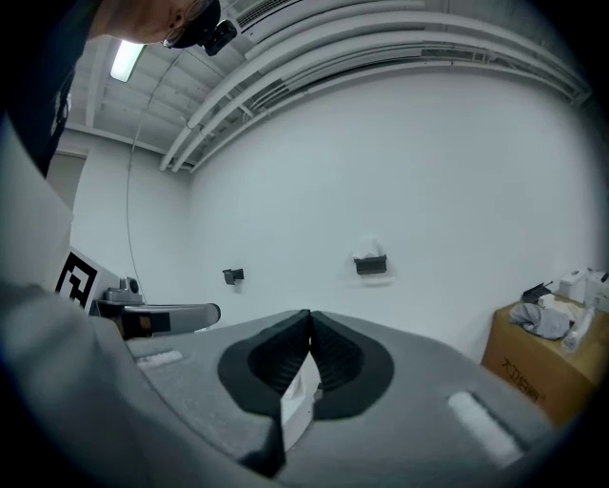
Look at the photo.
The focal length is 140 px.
**For this photo, is pixel (405, 193) or pixel (235, 242) closer to the camera?**
Pixel (405, 193)

**Find out if the roll at (368, 249) is farther than 1 meter from the camera**
No

**At what distance from the camera does pixel (359, 202) appear?**
Approx. 0.817 meters

**Is it more than 1 meter from the camera to pixel (410, 273)?**
No

**Camera distance of pixel (376, 151)?**
Approx. 0.768 meters

**I want to know how far pixel (305, 288) is from the camera.**
Approx. 0.952 meters

